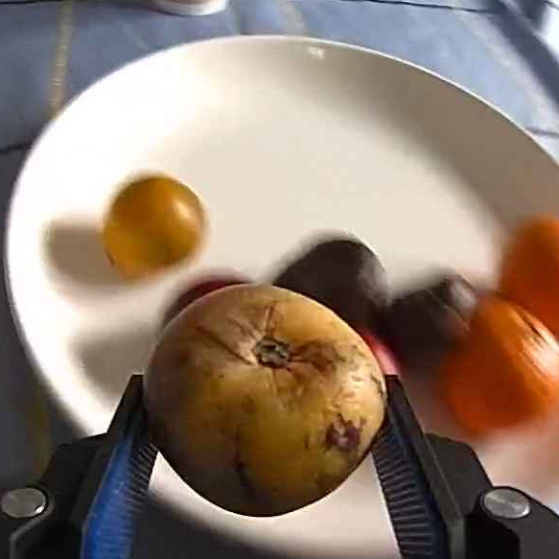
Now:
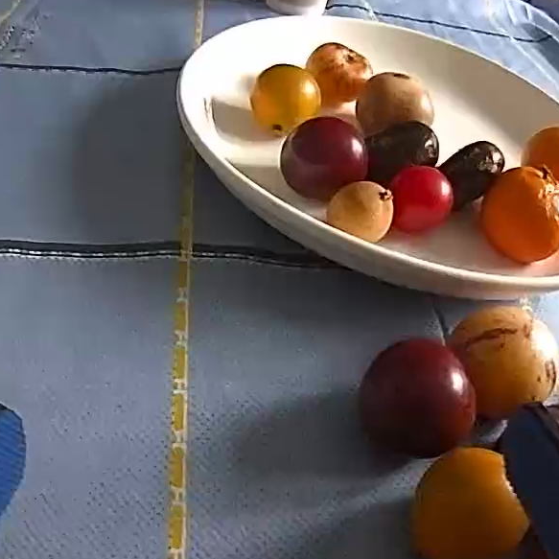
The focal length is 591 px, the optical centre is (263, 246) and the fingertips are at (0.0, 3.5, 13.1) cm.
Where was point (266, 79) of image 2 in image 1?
[123, 205]
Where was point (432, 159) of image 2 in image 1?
[371, 302]
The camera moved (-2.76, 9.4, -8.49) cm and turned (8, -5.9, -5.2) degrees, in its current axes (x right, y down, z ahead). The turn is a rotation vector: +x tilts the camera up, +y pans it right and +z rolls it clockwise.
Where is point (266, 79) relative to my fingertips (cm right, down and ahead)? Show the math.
In image 1: (123, 205)
Lens distortion: small
Without the rotation = (123, 205) rotated by (-8, 5.9, 5.2) degrees = (187, 278)
Disparity in y = 278 - 79 = 199 px
Pixels from centre = 278 - 246 = 32 px
Depth = (focal length * move down - pixels from centre * move ahead) / disparity = (591 * 9.4 - 32 * (-8.49)) / 199 = (5555.4 - (-271.68)) / 199 = 5827.08 / 199 = 29.3 cm
Right of the camera ≈ 0.2 cm
Down from the camera ≈ -8.6 cm
From the fingertips = (right, down, depth) - fingertips = (0.2, -8.6, 29.3) - (0.0, 3.5, 13.1) = (0.2, -12.1, 16.2) cm
If I closed now, would that point be between the fingertips? no
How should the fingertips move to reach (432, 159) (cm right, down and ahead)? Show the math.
In image 1: (371, 302)
Lens distortion: small
Without the rotation = (371, 302) rotated by (-8, 5.9, 5.2) degrees = (429, 402)
Disparity in y = 402 - 159 = 243 px
Pixels from centre = 402 - 246 = 156 px
Depth = (focal length * move down - pixels from centre * move ahead) / disparity = (591 * 9.4 - 156 * (-8.49)) / 243 = (5555.4 - (-1324.44)) / 243 = 6879.84 / 243 = 28.3 cm
Right of the camera ≈ 8.4 cm
Down from the camera ≈ -4.3 cm
From the fingertips = (right, down, depth) - fingertips = (8.4, -4.3, 28.3) - (0.0, 3.5, 13.1) = (8.4, -7.8, 15.2) cm
If I closed now, would that point be between the fingertips? no
